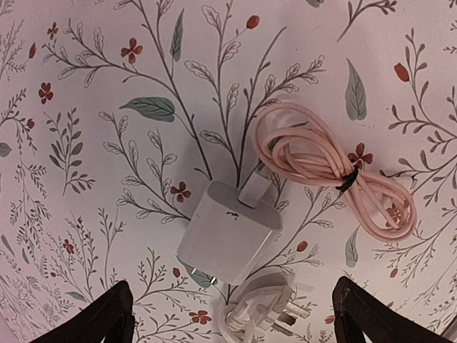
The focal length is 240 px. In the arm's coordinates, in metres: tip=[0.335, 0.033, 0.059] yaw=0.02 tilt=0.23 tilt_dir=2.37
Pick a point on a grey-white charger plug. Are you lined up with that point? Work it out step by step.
Grey-white charger plug: at (232, 228)
Spot straight below the gripper: (239, 262)
Error right in the image ≈ -0.004 m
Error up in the image ≈ 0.020 m
Image right, in the arm's axes = (cos(yaw), sin(yaw)) = (cos(0.02), sin(0.02)) = (1.000, 0.020)
Image up, in the arm's axes = (-sin(yaw), cos(yaw)) = (-0.020, 1.000)
Move = error right × image right + error up × image up = -0.004 × (1.000, 0.020) + 0.020 × (-0.020, 1.000) = (-0.004, 0.020) m
Goal = tip + move = (0.335, 0.033) + (-0.004, 0.020) = (0.331, 0.053) m
Distance to move = √((-0.004)² + 0.020²) = 0.02040 m
Lined up (within 0.02 m)? 0.02040 ≥ 0.02, so no
